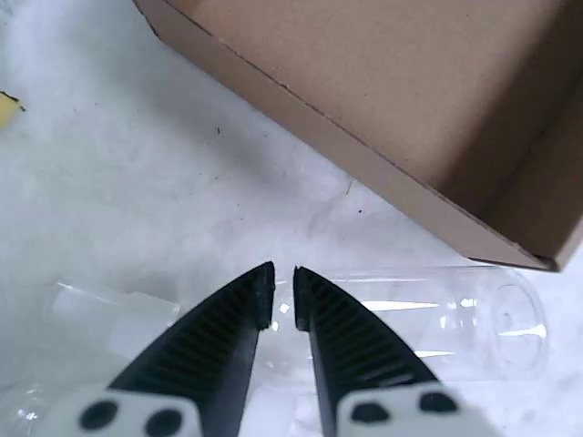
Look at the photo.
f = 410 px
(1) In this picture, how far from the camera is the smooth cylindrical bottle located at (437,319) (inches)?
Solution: 7.3 inches
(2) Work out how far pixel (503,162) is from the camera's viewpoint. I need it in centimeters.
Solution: 18.3 centimeters
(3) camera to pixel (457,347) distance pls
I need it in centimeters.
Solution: 18.5 centimeters
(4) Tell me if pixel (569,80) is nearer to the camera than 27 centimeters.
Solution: yes
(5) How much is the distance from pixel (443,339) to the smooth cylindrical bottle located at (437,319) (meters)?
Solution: 0.009 meters
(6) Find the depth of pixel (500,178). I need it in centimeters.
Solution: 18.3 centimeters
